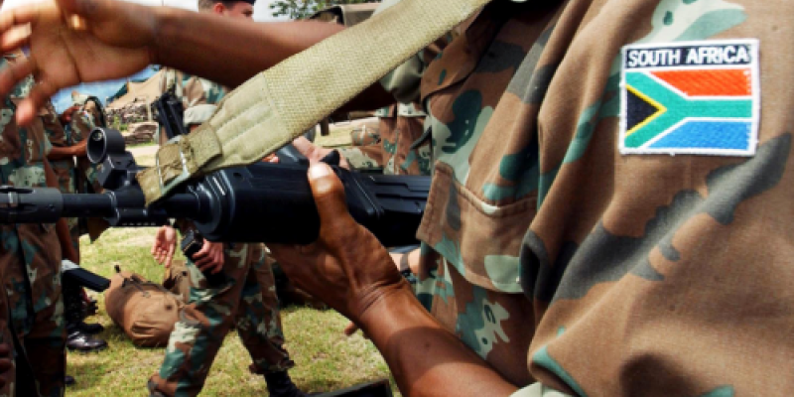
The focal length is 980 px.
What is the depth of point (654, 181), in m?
0.524
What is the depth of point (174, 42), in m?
0.731
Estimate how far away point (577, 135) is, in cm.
54.8
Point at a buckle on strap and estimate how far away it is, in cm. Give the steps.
Location: (183, 161)
Endpoints: (161, 196), (188, 139)
Span in pixels = √((188 - 161)² + (196 - 139)²) = 63 px
Physical span ≈ 4.4 cm
Distance from the camera = focal length × physical span / span in pixels = 980 × 4.4 / 63 = 68.4 cm
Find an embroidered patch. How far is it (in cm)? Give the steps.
Location: (690, 98)
Endpoints: (620, 104), (759, 92)
Span in pixels = √((759 - 620)² + (104 - 92)²) = 140 px
Physical span ≈ 7.4 cm
Distance from the camera = focal length × physical span / span in pixels = 980 × 7.4 / 140 = 51.8 cm
